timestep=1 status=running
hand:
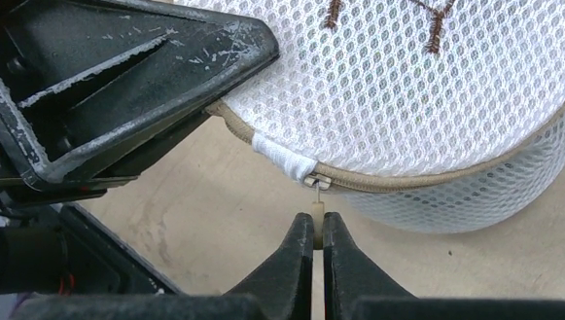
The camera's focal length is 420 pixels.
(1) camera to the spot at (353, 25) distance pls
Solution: Approx. 145 mm
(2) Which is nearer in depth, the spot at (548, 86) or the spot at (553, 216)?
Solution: The spot at (548, 86)
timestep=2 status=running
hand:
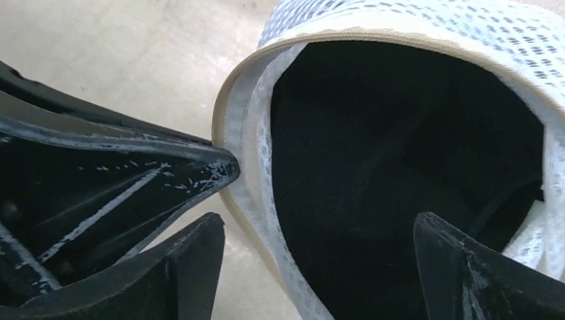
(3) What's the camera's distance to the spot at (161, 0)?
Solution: Approx. 286 mm
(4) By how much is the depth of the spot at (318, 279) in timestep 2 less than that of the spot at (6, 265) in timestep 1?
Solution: 215 mm
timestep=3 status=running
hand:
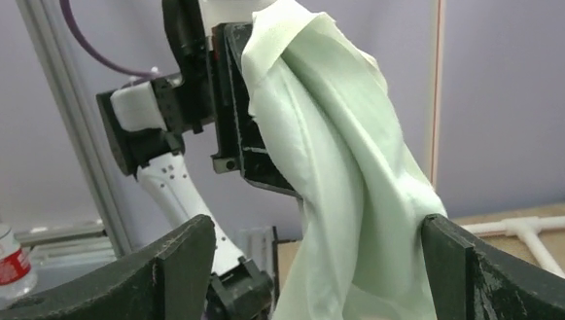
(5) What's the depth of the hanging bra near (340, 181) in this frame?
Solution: Approx. 141 mm
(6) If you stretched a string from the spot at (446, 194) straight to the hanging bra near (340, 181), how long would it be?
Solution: Approx. 807 mm
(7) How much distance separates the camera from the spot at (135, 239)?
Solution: Approx. 891 mm
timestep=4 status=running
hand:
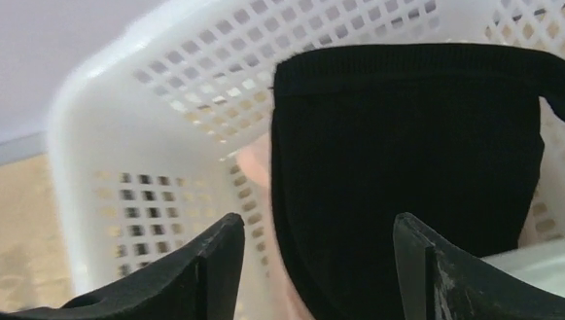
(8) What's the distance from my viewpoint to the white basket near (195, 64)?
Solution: Approx. 233 mm
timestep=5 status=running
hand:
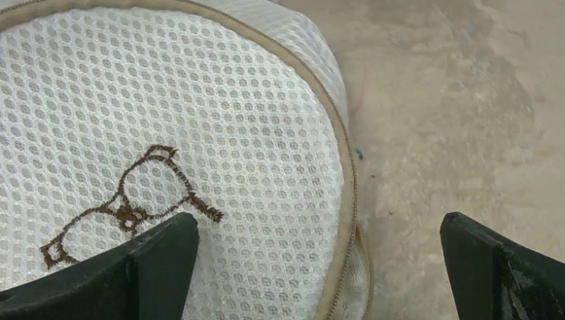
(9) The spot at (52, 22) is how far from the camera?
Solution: Approx. 162 mm
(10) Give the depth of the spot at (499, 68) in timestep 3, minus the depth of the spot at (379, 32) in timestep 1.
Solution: 610 mm
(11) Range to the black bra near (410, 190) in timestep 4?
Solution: Approx. 192 mm
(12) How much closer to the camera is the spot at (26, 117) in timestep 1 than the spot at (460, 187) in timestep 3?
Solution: 736 mm
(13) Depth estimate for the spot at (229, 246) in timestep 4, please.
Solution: Approx. 124 mm
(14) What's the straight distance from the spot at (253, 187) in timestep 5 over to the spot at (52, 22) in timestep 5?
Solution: Approx. 95 mm
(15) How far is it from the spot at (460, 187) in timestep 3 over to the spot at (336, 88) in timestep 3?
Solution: Approx. 814 mm
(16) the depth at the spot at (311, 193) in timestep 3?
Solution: Approx. 137 mm
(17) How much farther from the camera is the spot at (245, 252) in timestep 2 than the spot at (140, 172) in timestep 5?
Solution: 114 mm
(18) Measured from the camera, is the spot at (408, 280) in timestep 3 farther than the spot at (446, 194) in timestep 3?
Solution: No
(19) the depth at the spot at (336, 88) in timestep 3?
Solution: Approx. 144 mm
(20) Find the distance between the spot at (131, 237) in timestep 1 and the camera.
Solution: Approx. 414 mm
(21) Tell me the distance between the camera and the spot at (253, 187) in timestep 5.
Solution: Approx. 146 mm
